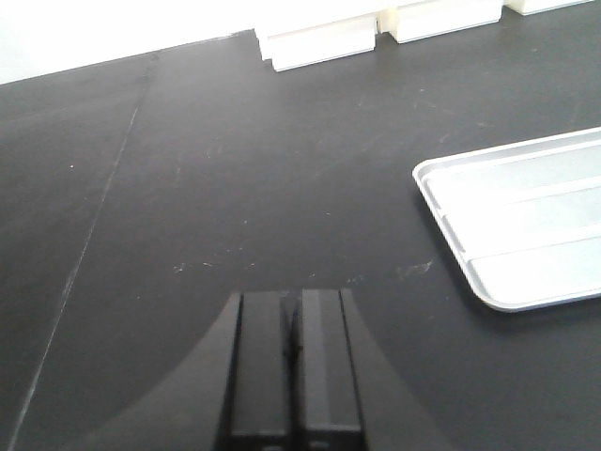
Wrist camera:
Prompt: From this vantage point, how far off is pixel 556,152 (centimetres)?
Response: 34.6 centimetres.

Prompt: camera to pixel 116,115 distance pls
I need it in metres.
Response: 0.576 metres.

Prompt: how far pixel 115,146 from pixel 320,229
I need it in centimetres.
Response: 28.8 centimetres.

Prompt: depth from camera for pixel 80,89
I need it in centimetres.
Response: 67.4 centimetres.

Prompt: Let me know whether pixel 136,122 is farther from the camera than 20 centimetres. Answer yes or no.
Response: Yes.

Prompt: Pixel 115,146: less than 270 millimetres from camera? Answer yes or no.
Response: No.

